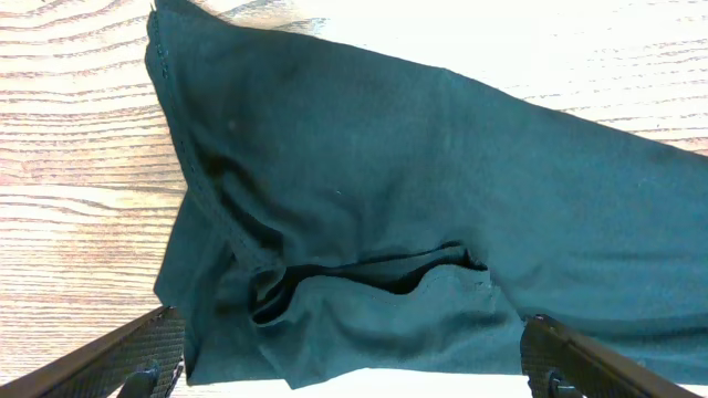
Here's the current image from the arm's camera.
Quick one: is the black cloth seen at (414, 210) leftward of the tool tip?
no

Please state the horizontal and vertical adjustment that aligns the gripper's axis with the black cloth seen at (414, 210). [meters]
You'd move 0.034 m right and 0.024 m down.

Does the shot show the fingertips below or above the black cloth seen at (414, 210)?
The fingertips appear below the black cloth seen at (414, 210) in the shot.

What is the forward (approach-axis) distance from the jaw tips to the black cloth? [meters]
0.112 m more.

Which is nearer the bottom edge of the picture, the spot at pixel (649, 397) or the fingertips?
The spot at pixel (649, 397) is closer to the bottom edge than the fingertips.

